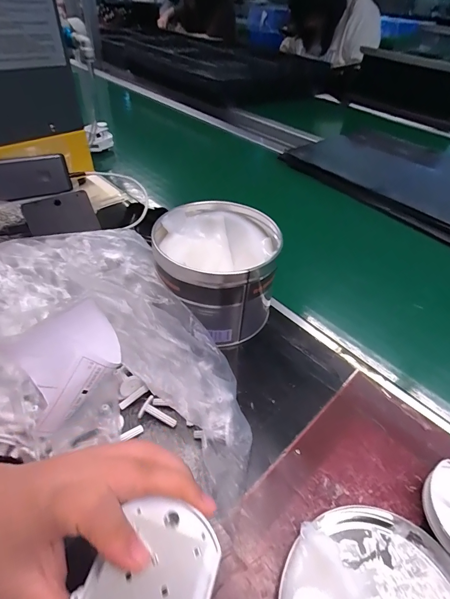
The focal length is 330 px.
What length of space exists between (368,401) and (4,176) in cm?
50.2

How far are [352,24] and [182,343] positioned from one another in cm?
168.8

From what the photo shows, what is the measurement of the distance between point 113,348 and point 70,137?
40.8 cm

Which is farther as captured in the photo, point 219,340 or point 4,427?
point 219,340

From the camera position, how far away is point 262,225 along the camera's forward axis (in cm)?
35.8

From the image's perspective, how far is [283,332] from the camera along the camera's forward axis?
0.376 meters

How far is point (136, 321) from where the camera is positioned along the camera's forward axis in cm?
27.3

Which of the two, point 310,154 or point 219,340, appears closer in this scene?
point 219,340

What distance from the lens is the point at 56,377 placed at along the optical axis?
0.899 feet

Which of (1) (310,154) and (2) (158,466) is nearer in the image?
(2) (158,466)

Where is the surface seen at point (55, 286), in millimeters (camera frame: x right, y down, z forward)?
(-166, -13, 327)

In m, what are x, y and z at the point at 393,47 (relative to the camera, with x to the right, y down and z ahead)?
(0.567, -0.849, 1.120)

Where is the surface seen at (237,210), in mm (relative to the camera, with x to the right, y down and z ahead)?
(14, -99, 370)

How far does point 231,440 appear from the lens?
26.7cm

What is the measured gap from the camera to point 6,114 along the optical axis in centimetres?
63.3

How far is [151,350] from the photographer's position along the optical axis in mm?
281

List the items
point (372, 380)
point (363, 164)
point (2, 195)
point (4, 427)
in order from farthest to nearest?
point (363, 164), point (2, 195), point (372, 380), point (4, 427)

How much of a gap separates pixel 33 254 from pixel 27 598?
282mm

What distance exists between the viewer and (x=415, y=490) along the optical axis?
263 millimetres

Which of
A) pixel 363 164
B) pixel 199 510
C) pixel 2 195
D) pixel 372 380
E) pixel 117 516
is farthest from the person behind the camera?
pixel 363 164

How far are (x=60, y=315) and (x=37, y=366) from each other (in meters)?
0.047

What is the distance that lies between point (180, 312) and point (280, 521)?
186mm

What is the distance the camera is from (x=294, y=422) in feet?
0.978
